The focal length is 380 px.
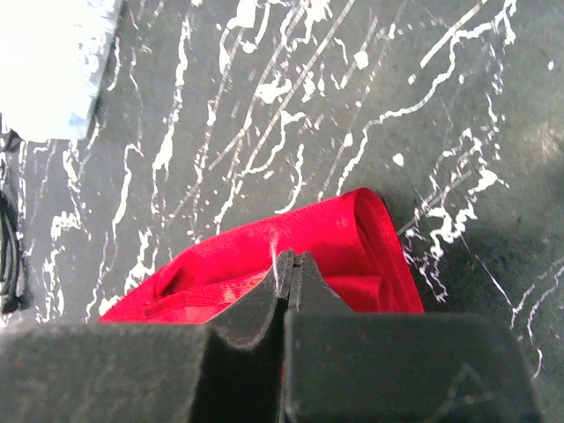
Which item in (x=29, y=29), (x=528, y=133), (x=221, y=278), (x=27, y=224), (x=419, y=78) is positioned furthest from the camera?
(x=27, y=224)

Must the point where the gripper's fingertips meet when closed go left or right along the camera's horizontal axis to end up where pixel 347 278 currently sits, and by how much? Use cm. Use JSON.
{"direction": "right", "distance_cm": 2.2}

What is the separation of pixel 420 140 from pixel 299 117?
65 millimetres

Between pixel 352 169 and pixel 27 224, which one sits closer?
pixel 352 169

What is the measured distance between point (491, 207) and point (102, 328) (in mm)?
143

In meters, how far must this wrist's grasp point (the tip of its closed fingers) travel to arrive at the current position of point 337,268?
0.022

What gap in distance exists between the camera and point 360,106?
0.564ft

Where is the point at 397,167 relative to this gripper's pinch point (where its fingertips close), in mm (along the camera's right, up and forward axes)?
(46, 38, 14)

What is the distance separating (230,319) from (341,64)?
137 millimetres

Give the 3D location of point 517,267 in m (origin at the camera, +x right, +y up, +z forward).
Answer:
(0.089, -0.021, 0.135)

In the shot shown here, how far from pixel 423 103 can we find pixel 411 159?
0.076 feet

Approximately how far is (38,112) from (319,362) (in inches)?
13.51

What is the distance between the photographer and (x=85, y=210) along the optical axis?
0.351m

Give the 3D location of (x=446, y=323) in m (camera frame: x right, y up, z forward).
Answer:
(0.015, -0.010, 0.033)

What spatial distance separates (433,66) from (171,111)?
0.570 ft

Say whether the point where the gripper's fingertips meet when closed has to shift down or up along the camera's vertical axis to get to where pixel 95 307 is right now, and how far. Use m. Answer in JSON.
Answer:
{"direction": "down", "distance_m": 0.067}

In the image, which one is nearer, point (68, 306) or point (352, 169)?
point (352, 169)

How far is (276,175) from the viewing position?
207 mm

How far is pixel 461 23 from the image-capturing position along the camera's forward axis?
142 mm

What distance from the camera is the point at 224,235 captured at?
20.3 centimetres

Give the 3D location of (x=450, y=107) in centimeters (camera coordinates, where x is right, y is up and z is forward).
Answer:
(6.7, 4.2, 14.7)

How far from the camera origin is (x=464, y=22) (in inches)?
5.55

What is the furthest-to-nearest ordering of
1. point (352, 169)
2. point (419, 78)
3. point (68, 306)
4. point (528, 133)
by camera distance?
1. point (68, 306)
2. point (352, 169)
3. point (419, 78)
4. point (528, 133)

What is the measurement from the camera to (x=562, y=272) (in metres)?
0.126

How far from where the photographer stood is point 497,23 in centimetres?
13.4

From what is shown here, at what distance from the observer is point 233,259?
197 mm

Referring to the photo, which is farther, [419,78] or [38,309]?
[38,309]
